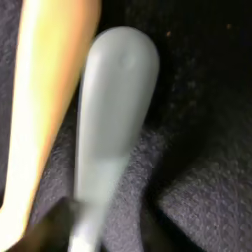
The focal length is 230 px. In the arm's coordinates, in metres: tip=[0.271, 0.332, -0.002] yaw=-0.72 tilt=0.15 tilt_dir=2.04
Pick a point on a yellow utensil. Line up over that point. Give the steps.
Yellow utensil: pixel (47, 92)
Spot straight below the gripper: (104, 209)
Offset right in the image ≈ -0.019 m
Offset up in the image ≈ 0.049 m
Image right, in the arm's axes = (cos(yaw), sin(yaw)) = (cos(-0.72), sin(-0.72)) = (0.752, -0.659)
Image up, in the arm's axes = (-sin(yaw), cos(yaw)) = (0.659, 0.752)
Move = offset right · image right + offset up · image up = -0.019 · (0.752, -0.659) + 0.049 · (0.659, 0.752) = (0.018, 0.049) m
Goal = tip + move = (0.271, 0.332) + (0.018, 0.049) = (0.289, 0.381) m
Length of the move = √(0.018² + 0.049²) = 0.052 m
Lined up before moving (within 0.02 m)? 0.052 ≥ 0.02, so no
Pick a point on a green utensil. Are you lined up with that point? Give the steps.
Green utensil: pixel (110, 105)
Spot straight below the gripper: (104, 209)
Offset right in the image ≈ 0.002 m
Offset up in the image ≈ 0.046 m
Image right, in the arm's axes = (cos(yaw), sin(yaw)) = (cos(-0.72), sin(-0.72)) = (0.752, -0.659)
Image up, in the arm's axes = (-sin(yaw), cos(yaw)) = (0.659, 0.752)
Move = offset right · image right + offset up · image up = 0.002 · (0.752, -0.659) + 0.046 · (0.659, 0.752) = (0.032, 0.033) m
Goal = tip + move = (0.271, 0.332) + (0.032, 0.033) = (0.303, 0.365) m
Length of the move = √(0.032² + 0.033²) = 0.046 m
Lined up (within 0.02 m)? 0.046 ≥ 0.02, so no
